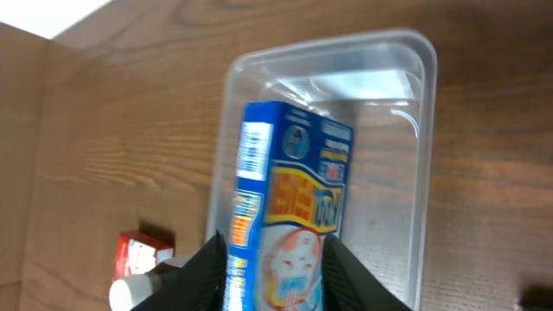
The image puts the spot at pixel (464, 272) at a depth of 19.2 centimetres.
The image puts the spot at pixel (159, 205) at a depth of 38.8 centimetres.
The image puts the spot at pixel (249, 203) at a depth of 16.1 centimetres.
The image puts the spot at pixel (474, 224) at a depth of 19.2 centimetres.
The image puts the spot at pixel (441, 264) at a depth of 20.0 centimetres.
The image puts the spot at pixel (137, 82) at a depth of 45.1 centimetres.
The camera sees the spot at pixel (121, 40) at a depth of 49.6 centimetres.
The spot at pixel (137, 82) lies at a distance from the spot at pixel (249, 203) of about 38.3 centimetres.
